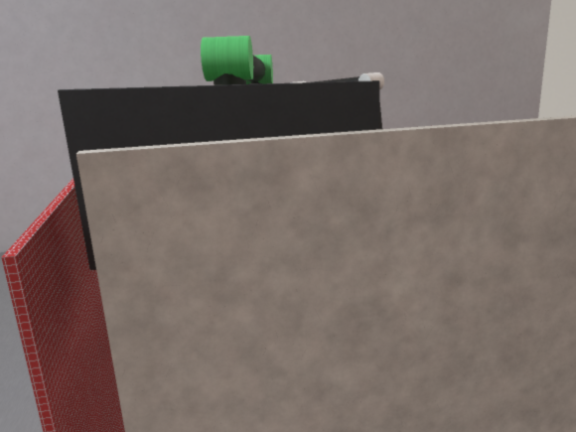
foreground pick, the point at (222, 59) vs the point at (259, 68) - The point at (222, 59).
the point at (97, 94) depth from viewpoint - 0.95 metres.
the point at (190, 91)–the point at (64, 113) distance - 0.26 metres.
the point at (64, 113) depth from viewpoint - 0.98 metres.
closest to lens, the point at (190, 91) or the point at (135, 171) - The point at (135, 171).
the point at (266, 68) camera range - 1.41 metres.
